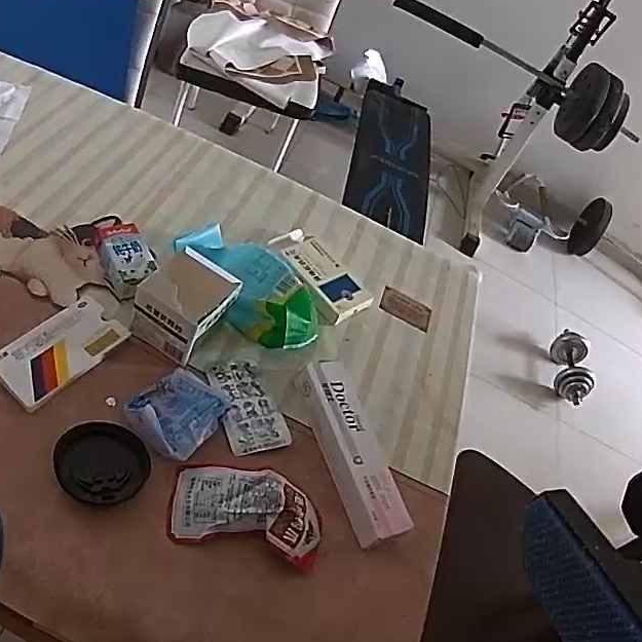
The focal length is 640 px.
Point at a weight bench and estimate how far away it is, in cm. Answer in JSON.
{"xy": [389, 157], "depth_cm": 201.7}
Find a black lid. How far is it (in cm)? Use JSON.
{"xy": [101, 463], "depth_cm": 57.4}
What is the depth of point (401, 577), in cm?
59.2
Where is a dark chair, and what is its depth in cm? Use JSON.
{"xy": [501, 600], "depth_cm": 87.2}
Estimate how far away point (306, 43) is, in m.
1.729
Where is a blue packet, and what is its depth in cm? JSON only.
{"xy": [180, 412], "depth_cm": 62.7}
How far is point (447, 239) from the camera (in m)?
2.159
